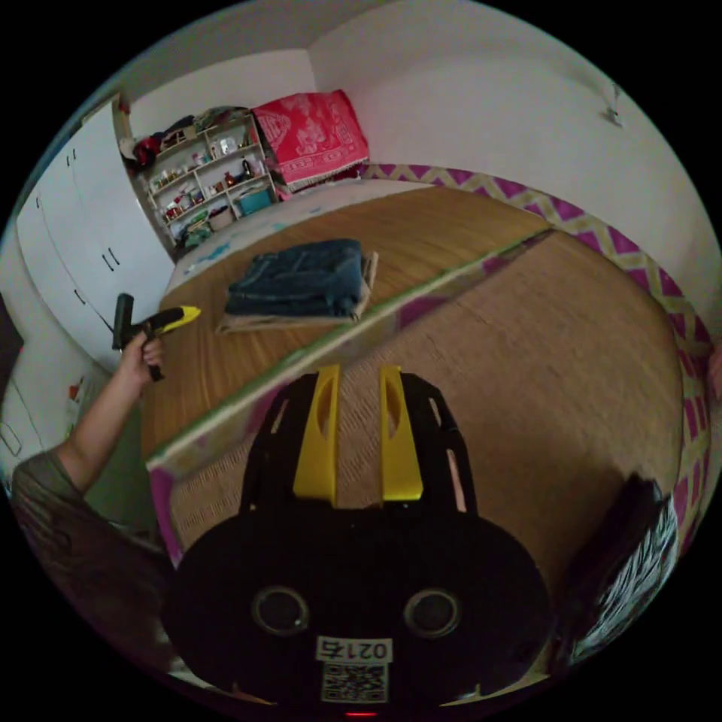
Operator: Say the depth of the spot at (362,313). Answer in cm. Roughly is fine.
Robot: 53
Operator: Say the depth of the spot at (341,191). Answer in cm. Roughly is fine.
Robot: 156
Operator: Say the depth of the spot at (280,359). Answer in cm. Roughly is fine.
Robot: 48
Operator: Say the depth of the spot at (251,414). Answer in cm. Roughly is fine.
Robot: 42
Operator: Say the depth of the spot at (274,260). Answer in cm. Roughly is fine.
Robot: 66
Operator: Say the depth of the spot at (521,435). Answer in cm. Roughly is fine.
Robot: 32
